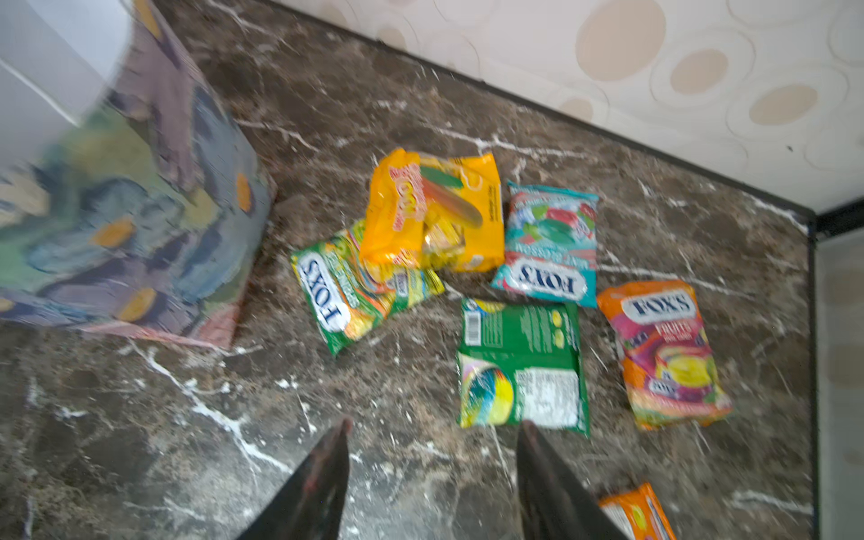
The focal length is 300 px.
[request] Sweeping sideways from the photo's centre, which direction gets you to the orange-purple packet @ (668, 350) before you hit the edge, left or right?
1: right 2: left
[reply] 1
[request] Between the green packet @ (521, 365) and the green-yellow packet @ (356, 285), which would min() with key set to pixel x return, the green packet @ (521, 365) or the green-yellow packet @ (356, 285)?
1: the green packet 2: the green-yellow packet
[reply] 2
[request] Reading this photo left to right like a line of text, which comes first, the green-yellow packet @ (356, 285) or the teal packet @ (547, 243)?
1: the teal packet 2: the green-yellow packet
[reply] 2
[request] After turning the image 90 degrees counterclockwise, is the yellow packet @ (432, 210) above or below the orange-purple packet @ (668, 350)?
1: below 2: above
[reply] 1
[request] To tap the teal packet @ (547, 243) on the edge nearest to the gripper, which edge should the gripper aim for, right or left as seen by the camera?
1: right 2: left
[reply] 2
